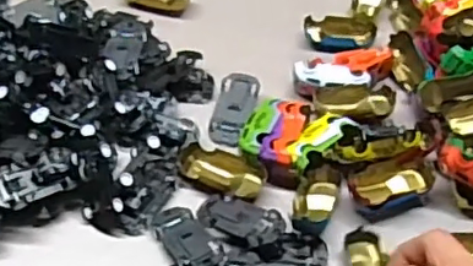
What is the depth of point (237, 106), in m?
0.558
